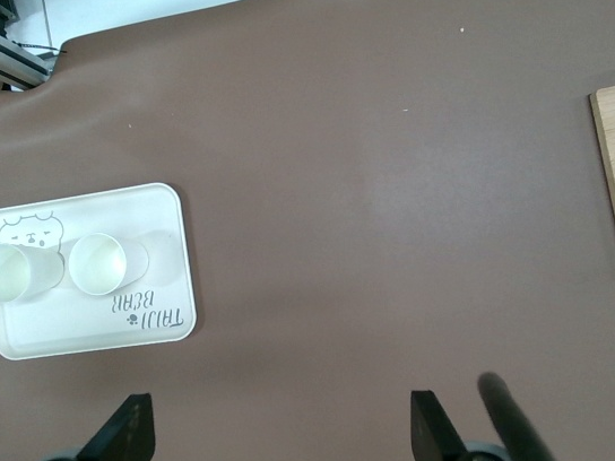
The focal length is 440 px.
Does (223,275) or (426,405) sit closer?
(426,405)

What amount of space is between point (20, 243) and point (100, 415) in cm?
27.6

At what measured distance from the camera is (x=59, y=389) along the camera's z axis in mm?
629

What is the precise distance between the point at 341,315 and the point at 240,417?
0.20 m

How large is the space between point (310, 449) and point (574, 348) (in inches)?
14.59

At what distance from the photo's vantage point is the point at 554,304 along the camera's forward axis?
55.4 cm

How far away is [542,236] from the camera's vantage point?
0.56 m

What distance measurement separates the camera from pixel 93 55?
2.065 feet

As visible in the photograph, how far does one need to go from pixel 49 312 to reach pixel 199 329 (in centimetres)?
22.7

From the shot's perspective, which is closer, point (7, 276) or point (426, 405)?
point (426, 405)

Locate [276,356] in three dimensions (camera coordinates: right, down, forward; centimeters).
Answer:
(-4.2, 17.2, 59.4)

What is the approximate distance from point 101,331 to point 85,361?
5.2 centimetres

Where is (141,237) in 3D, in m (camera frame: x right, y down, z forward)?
(-0.233, 0.011, 0.615)

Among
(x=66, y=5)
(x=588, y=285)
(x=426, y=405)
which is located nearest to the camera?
(x=426, y=405)

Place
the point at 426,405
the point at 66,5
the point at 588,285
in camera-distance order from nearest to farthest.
the point at 426,405
the point at 588,285
the point at 66,5

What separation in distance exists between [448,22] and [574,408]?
20.76 inches

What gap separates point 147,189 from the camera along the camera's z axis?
613 millimetres

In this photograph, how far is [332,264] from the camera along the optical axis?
0.59m

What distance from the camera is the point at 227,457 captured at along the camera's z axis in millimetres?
599

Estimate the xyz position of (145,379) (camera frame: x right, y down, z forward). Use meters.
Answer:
(-0.230, 0.211, 0.615)

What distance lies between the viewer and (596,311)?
0.55 m

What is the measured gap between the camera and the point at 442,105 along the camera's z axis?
575 mm

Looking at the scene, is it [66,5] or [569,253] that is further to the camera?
[66,5]
